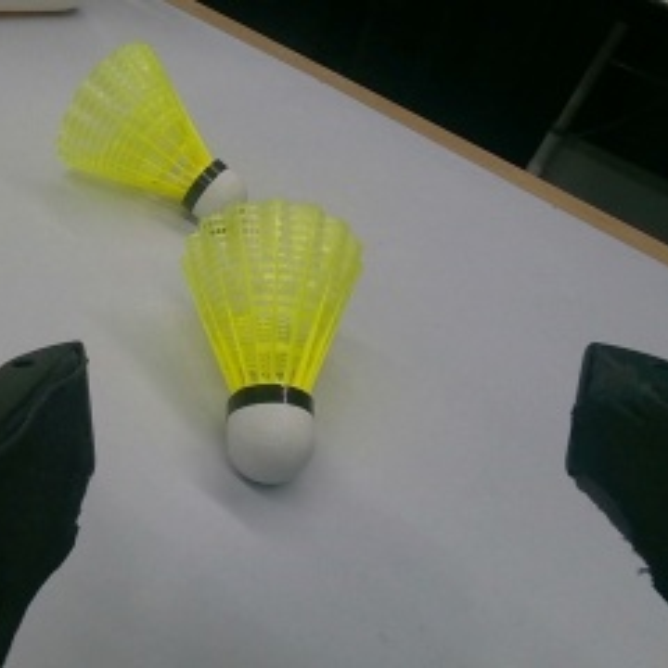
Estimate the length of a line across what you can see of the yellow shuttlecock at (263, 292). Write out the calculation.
Actual size ~ 7.3 cm
Edges: (225, 434), (288, 203)
Size in pixels = sqrt((288 - 225)**2 + (434 - 203)**2) = 239 px
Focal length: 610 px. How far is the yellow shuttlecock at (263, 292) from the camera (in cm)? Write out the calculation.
Distance from the camera = focal length * actual size / size in pixels = 610 * 7.3 / 239 = 18.6 cm
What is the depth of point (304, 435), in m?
0.173
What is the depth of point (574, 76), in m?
1.461
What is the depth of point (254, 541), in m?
0.167
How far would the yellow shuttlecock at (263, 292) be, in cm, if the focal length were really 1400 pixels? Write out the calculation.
Distance from the camera = focal length * actual size / size in pixels = 1400 * 7.3 / 239 = 42.8 cm
